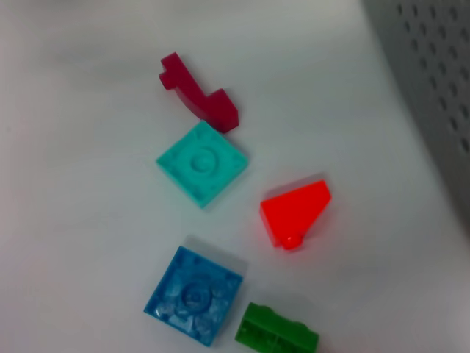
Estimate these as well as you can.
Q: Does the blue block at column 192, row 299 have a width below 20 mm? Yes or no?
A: No
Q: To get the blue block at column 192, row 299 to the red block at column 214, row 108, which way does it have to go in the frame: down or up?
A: Up
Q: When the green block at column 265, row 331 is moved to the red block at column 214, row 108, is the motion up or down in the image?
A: Up
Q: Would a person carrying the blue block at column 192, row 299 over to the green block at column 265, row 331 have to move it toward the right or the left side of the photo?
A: Right
